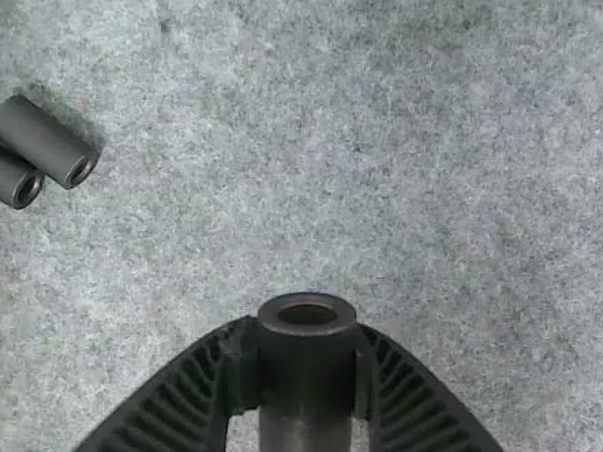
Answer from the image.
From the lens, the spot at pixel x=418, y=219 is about 22.8 cm away.
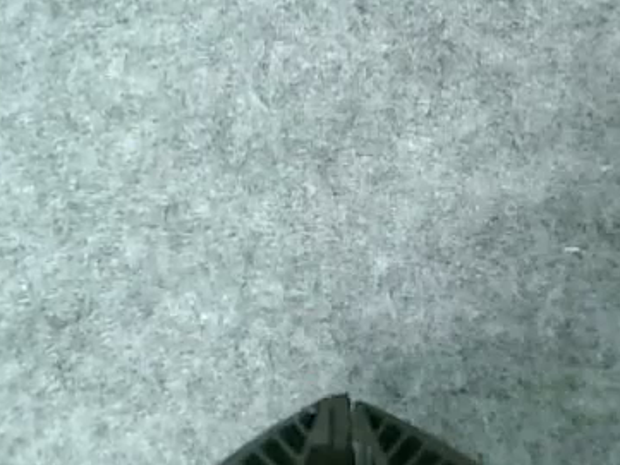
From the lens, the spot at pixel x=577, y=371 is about 15.2 cm away.
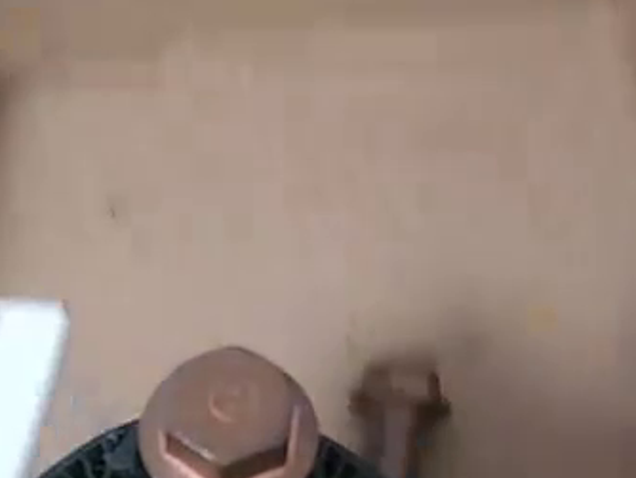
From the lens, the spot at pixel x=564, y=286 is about 19.5 cm away.
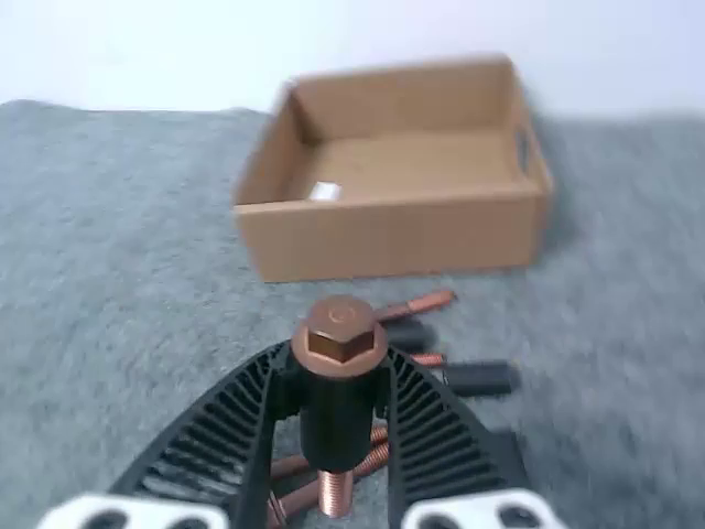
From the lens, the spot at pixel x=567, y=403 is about 26.0 cm away.
